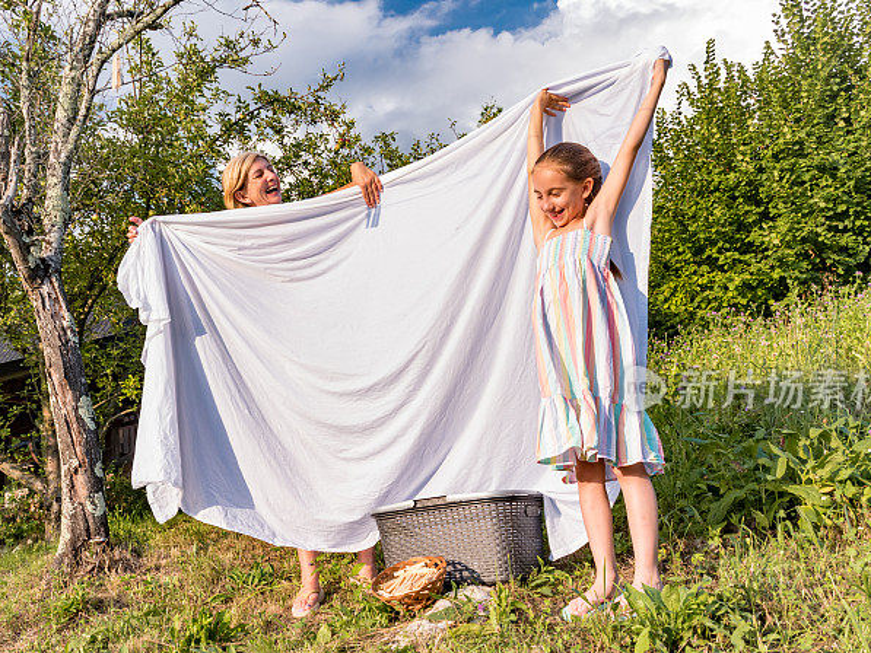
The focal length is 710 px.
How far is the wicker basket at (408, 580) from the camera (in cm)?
305.7
